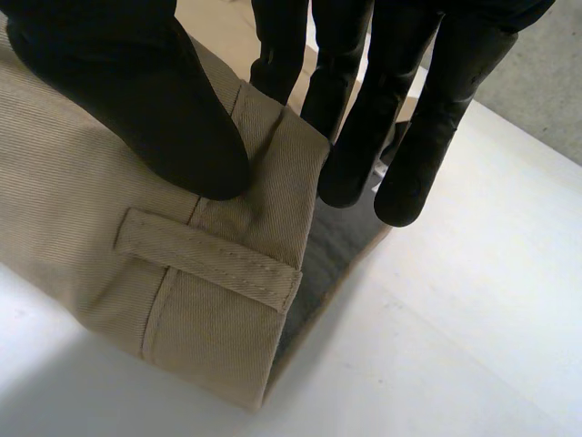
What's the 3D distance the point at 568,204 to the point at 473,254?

0.257 m

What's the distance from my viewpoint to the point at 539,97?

0.560 m

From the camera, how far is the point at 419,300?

0.196 m

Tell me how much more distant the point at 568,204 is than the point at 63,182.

0.300 m

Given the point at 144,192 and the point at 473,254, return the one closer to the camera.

the point at 144,192

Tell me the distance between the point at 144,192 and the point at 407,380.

0.137 m

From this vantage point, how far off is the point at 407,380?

0.160 m

